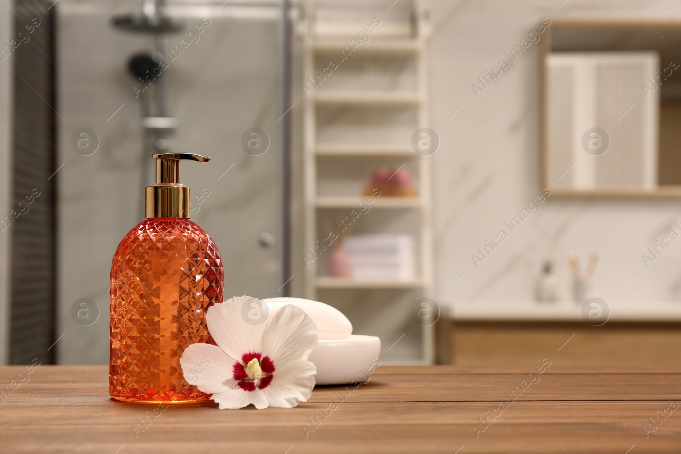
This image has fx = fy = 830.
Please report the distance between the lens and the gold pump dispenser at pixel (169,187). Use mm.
611 mm
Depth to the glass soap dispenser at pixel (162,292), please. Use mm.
584 mm
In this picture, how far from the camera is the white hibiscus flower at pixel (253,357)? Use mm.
598 mm
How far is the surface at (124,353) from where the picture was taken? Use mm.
586 mm
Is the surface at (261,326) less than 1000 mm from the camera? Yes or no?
yes
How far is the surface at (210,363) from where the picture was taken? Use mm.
576 mm
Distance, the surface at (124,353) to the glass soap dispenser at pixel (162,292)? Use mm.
51 mm
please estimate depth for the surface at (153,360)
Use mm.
577 mm
